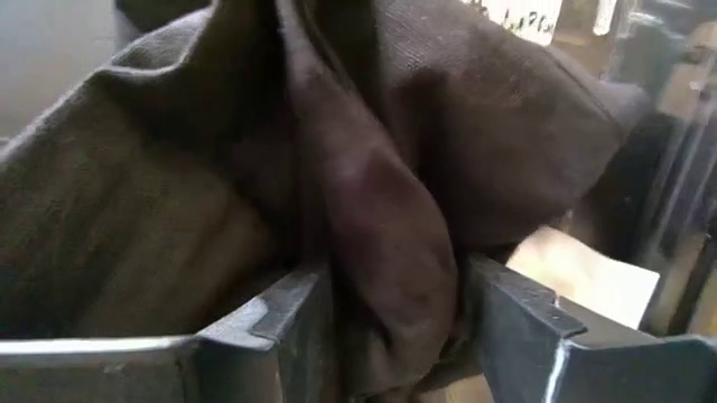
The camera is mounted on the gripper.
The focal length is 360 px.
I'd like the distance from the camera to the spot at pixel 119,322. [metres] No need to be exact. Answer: 0.09 metres
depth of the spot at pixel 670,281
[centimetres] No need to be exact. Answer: 12 centimetres
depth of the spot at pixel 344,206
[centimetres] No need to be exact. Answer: 9 centimetres
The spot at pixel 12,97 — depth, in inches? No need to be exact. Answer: 5 inches
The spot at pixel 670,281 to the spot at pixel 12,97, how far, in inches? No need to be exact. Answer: 9 inches
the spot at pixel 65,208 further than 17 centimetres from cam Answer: nope
